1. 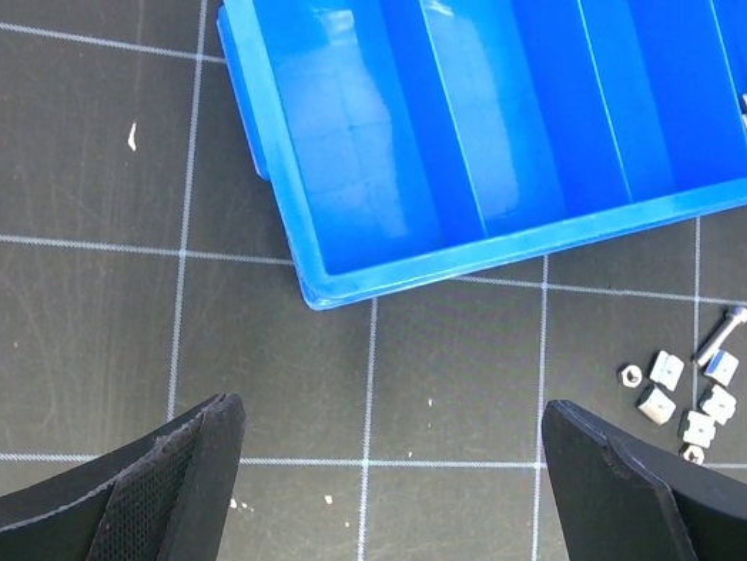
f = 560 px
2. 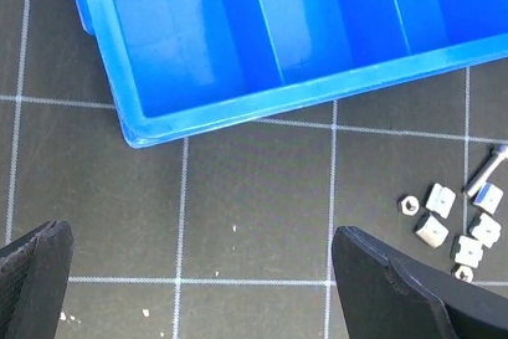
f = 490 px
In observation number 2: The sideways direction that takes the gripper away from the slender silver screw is left.
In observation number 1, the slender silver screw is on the right.
